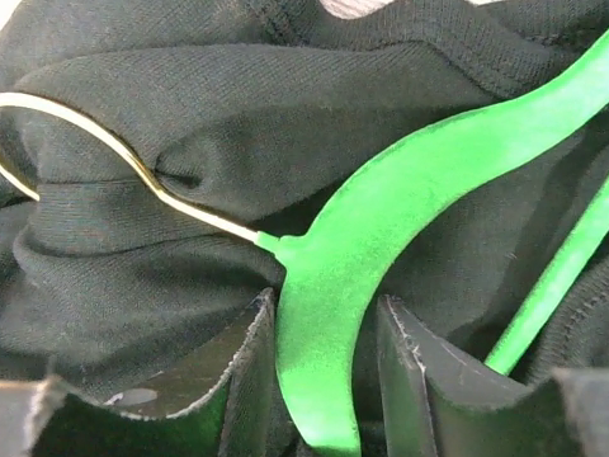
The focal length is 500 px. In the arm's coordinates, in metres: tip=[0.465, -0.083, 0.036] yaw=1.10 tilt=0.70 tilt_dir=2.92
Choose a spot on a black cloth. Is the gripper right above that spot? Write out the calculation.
Black cloth: pixel (230, 70)
Going straight down, the gripper lands at: (331, 304)
Error right in the picture ≈ -0.013 m
Error up in the picture ≈ 0.062 m
Picture right, in the arm's axes = (cos(yaw), sin(yaw)) = (cos(1.10), sin(1.10)) = (0.454, 0.891)
Picture up, in the arm's axes = (-sin(yaw), cos(yaw)) = (-0.891, 0.454)
Move = error right · picture right + error up · picture up = -0.013 · (0.454, 0.891) + 0.062 · (-0.891, 0.454) = (-0.061, 0.017) m
New position = tip + move = (0.465, -0.083) + (-0.061, 0.017) = (0.404, -0.066) m
Length of the move = √((-0.061)² + 0.017²) = 0.063 m
Lined up (within 0.02 m)? 0.063 ≥ 0.02, so no
